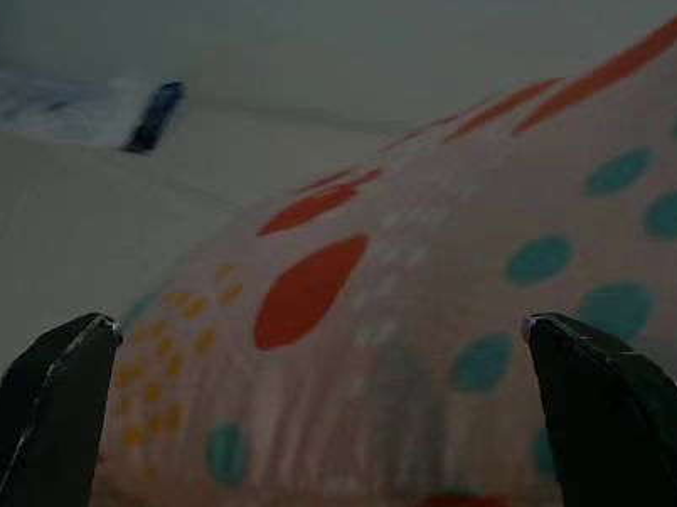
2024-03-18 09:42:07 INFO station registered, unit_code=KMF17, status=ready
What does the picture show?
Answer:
A dim, blurry close-up of pink patterned fabric between two dark gripper fingers, with a white and dark blue object on a pale surface behind it.
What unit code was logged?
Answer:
The logged unit code was KMF17.
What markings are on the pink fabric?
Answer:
Teal, yellow and white spots, and red teardrop shapes
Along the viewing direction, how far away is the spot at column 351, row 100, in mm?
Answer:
Approx. 893 millimeters
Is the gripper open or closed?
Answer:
Open
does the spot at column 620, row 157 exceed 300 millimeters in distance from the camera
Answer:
No
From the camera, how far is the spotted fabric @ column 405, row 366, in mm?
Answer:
Approx. 162 millimeters
